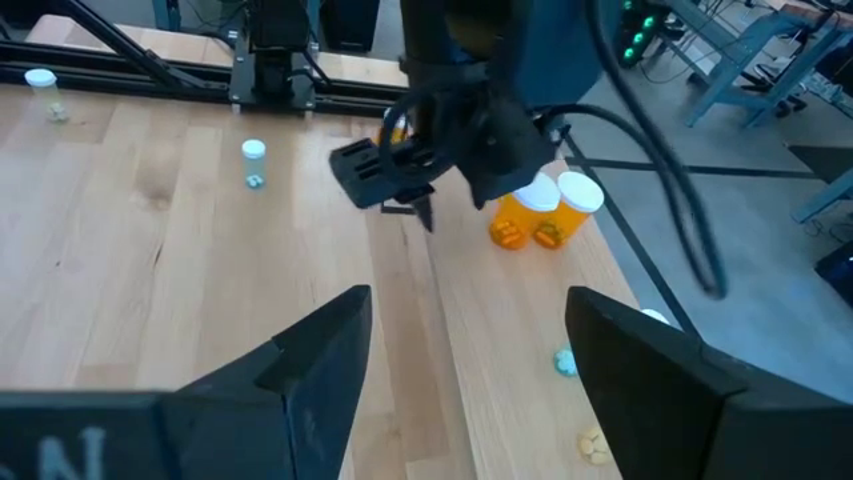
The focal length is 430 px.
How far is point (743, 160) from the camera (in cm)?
288.2
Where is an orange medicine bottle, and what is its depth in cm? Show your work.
Location: (525, 207)
Endpoints: (494, 242), (550, 177)
Size in pixels = sqrt((550 - 494)^2 + (242 - 177)^2) = 86 px
True size ≈ 7.8 cm
Distance from the camera = focal length * true size / size in pixels = 430 * 7.8 / 86 = 39.0 cm
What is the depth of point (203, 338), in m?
0.425
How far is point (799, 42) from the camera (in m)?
3.250
